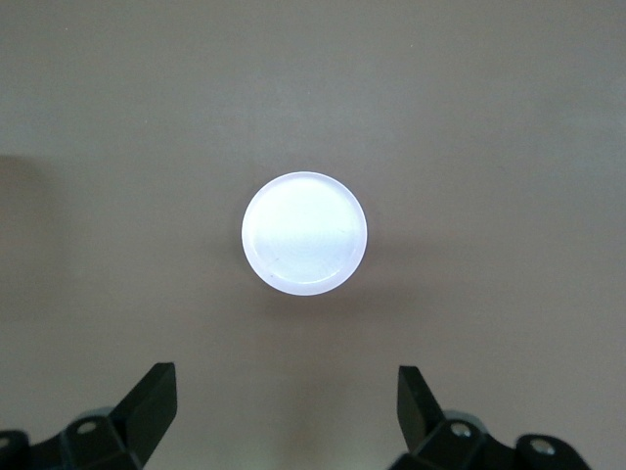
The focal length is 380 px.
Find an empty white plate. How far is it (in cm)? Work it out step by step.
Pixel: (303, 235)
Edge pixels: (242, 233), (367, 233)
Size in the image = 367 - 242 = 125 px
Actual size ≈ 18.5 cm
Distance from the camera = focal length · actual size / size in the image = 380 · 18.5 / 125 = 56.2 cm
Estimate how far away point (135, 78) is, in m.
0.538
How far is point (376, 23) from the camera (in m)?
0.530
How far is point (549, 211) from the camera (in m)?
0.573
